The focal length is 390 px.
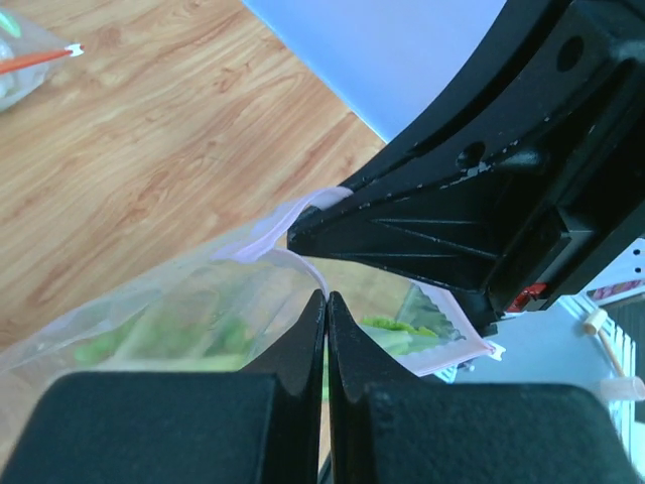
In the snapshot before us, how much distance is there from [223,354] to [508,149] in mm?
414

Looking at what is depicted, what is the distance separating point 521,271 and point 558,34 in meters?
0.070

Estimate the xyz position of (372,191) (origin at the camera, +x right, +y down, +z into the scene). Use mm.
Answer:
(15, -19, 138)

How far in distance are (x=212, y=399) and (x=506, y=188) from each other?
4.49 inches

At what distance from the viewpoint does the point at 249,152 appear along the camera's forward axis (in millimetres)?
571

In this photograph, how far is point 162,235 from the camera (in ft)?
1.538

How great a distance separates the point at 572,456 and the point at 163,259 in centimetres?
48.0

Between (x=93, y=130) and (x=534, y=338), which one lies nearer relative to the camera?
(x=93, y=130)

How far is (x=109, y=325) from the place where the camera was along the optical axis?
0.412m

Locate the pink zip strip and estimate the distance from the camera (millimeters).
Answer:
(293, 216), 146 millimeters

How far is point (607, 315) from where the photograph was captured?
91.5 centimetres

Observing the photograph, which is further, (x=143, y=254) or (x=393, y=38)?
(x=393, y=38)

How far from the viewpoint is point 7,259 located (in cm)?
38.5

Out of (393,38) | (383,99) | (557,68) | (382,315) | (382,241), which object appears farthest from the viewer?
(383,99)

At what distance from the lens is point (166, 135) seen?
515 mm

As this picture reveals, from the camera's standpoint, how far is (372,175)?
0.141m

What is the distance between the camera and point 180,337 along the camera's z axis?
0.441m

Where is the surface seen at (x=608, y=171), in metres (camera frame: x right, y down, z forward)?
(0.074, -0.019, 0.103)
